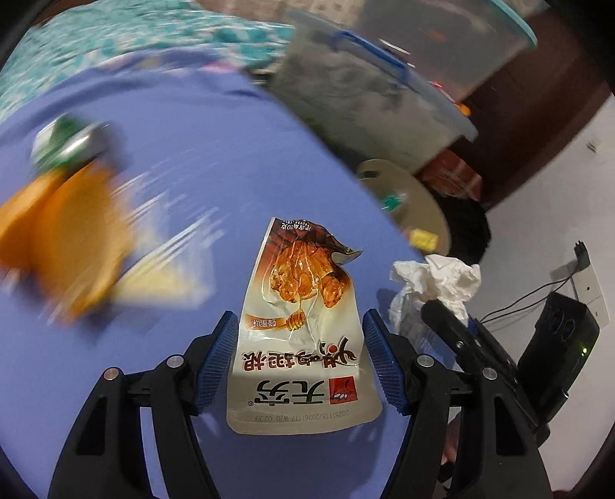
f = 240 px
The surface at column 295, row 423 or the surface at column 266, row 304, farther from camera? Answer: the surface at column 266, row 304
Taking 18 in as the threshold, is the purple bedsheet at column 192, row 134 beyond it from the camera? (Y/N) Answer: N
Roughly how far is the purple bedsheet at column 192, row 134 from the surface at column 268, row 222 in the actual scene? Answer in inches. Answer: 5.8 in
Give me the direct distance from the surface at column 266, row 304 to the surface at column 236, row 76. Answer in inches. Answer: 16.2 in
distance camera the surface at column 371, row 207
Answer in inches. Answer: 10.9 in
